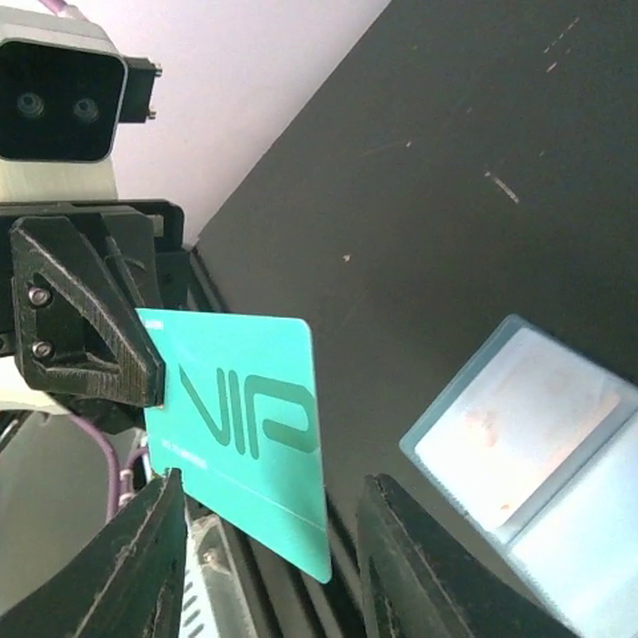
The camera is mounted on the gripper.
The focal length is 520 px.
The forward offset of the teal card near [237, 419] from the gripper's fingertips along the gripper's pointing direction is 3.2 cm.
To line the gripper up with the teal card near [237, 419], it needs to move 0.8 cm left.
